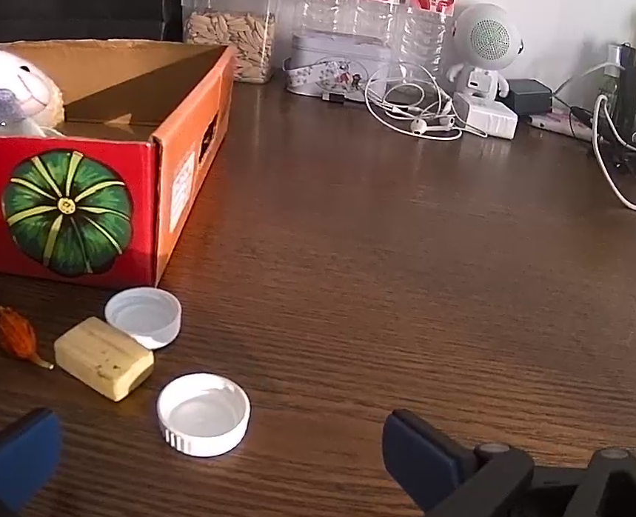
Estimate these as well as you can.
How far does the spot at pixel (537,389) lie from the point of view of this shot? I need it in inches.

8.7 inches

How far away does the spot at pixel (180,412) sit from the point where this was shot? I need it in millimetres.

170 millimetres

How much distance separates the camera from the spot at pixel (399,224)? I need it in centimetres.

33.0 centimetres

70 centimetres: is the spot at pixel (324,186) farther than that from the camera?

no

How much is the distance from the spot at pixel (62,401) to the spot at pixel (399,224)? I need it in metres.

0.221 metres

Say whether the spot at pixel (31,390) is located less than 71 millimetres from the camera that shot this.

no

